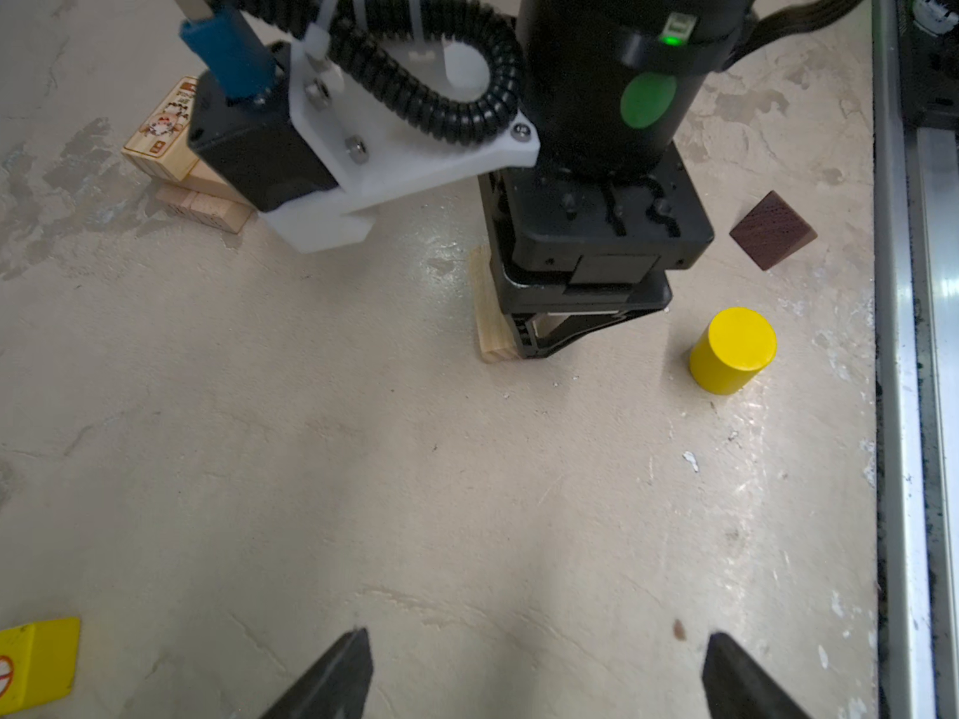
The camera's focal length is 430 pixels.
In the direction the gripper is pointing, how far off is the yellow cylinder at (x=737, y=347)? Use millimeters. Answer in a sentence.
The axial distance from the jaws to the yellow cylinder at (x=737, y=347) is 112 mm.
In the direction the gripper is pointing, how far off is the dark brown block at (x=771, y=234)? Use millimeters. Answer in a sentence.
The axial distance from the jaws to the dark brown block at (x=771, y=234) is 178 mm.
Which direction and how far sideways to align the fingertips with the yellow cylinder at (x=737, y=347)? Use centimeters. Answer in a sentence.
Measured sideways from the fingers, the position of the yellow cylinder at (x=737, y=347) is 9.1 cm right.
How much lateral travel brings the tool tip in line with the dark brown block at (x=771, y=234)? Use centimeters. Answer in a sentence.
To line the gripper up with the dark brown block at (x=771, y=234), it needs to move 13.2 cm right.
